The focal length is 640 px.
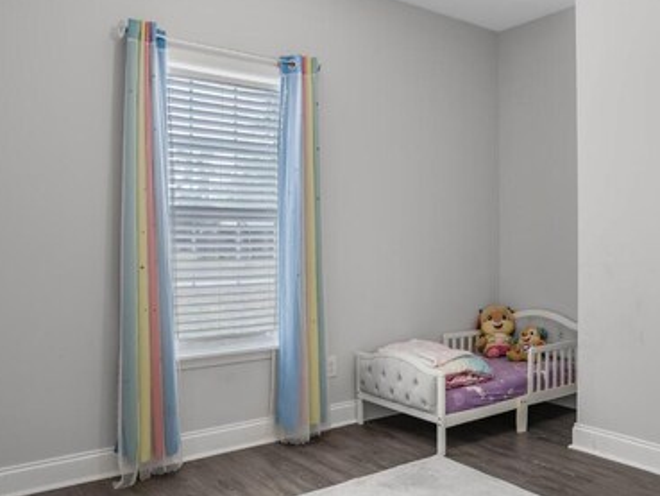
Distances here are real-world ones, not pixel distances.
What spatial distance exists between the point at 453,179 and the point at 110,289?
2.56 metres

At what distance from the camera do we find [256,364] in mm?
3773

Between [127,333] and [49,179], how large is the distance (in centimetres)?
82

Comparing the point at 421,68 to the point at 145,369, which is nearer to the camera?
the point at 145,369

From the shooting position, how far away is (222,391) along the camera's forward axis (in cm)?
363

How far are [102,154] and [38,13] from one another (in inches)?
27.4

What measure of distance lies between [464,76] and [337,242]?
5.67ft

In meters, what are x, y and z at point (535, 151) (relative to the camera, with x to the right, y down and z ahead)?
(1.53, -0.72, 4.70)

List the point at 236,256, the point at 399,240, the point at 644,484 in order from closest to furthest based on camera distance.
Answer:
the point at 644,484, the point at 236,256, the point at 399,240

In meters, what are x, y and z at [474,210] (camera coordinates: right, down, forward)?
(1.10, -0.29, 4.84)

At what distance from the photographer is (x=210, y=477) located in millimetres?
3231

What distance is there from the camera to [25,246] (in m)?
3.04

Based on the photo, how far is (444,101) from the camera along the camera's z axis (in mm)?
4645

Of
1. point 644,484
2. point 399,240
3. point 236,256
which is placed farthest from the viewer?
point 399,240

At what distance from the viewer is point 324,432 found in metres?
3.93

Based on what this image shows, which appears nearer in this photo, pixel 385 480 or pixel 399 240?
pixel 385 480

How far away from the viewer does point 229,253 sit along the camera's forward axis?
3.66 m

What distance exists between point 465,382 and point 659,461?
1.07 meters

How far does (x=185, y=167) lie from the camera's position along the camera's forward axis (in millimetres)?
3496

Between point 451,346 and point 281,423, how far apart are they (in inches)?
58.4

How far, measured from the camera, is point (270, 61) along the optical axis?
3.75m

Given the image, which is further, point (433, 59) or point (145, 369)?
point (433, 59)

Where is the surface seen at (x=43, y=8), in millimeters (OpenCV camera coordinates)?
(-1334, -1121, 3084)
